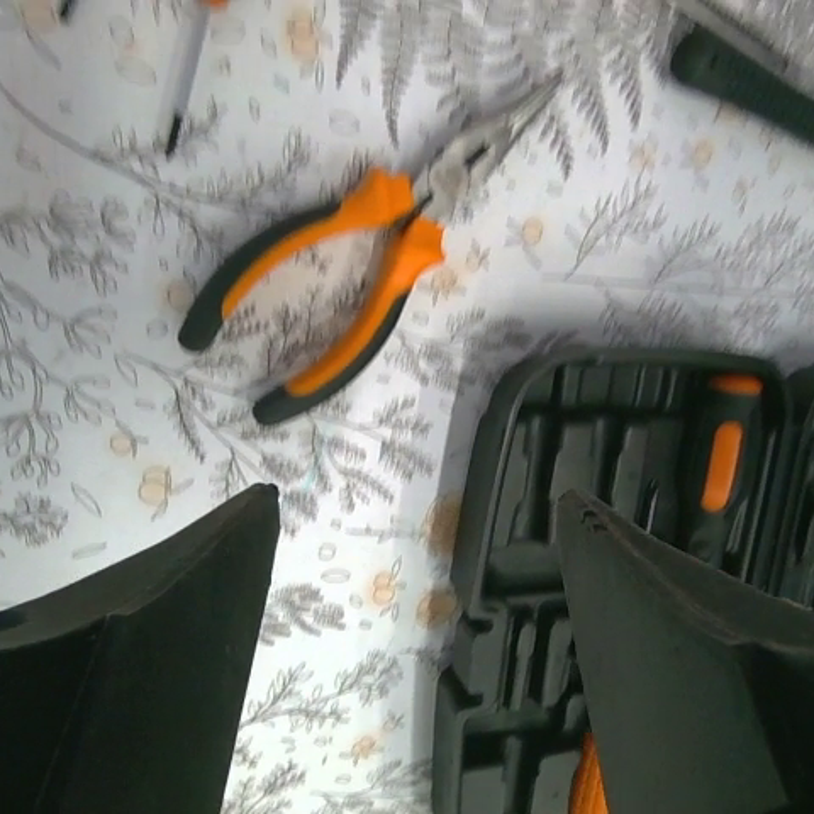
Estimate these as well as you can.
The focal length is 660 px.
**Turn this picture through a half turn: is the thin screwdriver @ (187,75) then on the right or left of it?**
Right.

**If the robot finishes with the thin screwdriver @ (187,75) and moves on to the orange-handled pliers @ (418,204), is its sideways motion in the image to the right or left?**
Right.

